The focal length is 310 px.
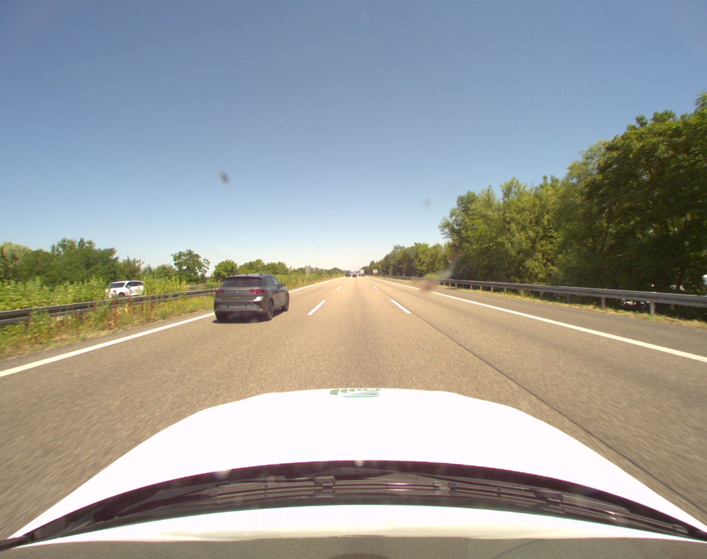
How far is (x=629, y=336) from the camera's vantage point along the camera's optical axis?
726cm

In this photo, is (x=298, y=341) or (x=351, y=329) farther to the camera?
(x=351, y=329)

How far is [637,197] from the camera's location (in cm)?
1271

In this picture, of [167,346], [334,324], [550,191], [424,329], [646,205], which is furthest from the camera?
[550,191]

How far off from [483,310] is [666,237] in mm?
8200

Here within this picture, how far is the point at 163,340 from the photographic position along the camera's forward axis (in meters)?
7.60

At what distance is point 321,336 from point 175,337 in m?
3.67

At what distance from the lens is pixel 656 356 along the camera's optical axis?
18.1ft

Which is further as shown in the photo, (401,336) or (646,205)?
(646,205)

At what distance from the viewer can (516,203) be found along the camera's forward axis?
25.0m

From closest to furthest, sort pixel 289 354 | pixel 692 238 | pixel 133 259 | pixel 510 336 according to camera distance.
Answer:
pixel 289 354, pixel 510 336, pixel 692 238, pixel 133 259

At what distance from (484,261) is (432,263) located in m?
23.1

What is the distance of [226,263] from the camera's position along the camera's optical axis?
7690 centimetres

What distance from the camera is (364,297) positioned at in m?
19.6

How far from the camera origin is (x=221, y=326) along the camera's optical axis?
9.37 metres

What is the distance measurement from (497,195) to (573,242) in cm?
757

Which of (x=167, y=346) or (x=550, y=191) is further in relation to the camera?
(x=550, y=191)

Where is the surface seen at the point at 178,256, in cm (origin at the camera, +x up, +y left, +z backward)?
(442, 3394, -6019)

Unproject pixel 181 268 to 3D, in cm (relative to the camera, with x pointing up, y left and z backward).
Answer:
(230, 3447, -6240)

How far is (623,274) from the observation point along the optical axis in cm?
1536

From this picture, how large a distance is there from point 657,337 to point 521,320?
322cm

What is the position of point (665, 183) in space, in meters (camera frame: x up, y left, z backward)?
(3.60, -11.84, -11.91)

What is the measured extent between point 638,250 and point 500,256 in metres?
11.7
